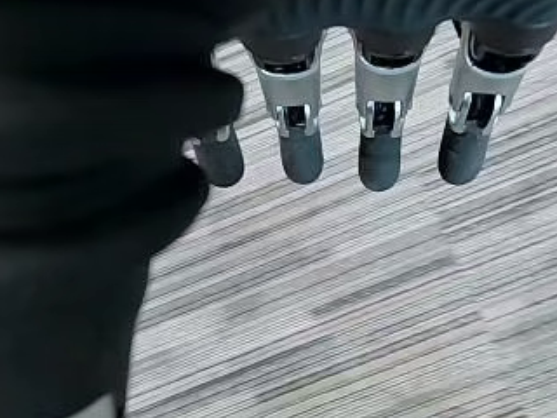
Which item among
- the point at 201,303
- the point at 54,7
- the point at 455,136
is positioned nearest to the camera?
the point at 54,7

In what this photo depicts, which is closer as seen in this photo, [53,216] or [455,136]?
[53,216]

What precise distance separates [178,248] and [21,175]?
2.072 feet

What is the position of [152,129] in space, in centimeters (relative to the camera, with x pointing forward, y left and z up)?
(5.9, 1.3, 0.8)

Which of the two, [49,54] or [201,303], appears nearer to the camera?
[49,54]

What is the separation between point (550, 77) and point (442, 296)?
276 mm

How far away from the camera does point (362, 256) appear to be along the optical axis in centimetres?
60.0

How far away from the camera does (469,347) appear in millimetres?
538

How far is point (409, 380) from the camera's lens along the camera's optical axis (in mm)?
548

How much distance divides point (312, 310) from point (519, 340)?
222mm

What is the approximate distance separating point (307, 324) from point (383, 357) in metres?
0.09

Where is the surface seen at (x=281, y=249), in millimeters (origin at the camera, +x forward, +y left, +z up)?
(632, -4, -48)

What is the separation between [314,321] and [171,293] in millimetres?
178

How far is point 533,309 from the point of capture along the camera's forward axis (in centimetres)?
53.0

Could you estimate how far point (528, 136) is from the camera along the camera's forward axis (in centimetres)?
58.5

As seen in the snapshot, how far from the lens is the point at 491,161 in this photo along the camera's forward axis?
0.59 meters

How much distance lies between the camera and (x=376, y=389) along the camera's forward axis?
555mm

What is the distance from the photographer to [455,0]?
3.46 inches

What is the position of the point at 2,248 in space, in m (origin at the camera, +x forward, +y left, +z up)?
(0.052, 0.025, -0.004)

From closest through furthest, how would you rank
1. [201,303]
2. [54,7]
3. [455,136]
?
[54,7] < [455,136] < [201,303]

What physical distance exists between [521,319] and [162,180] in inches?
21.59

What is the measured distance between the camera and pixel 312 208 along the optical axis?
635 mm
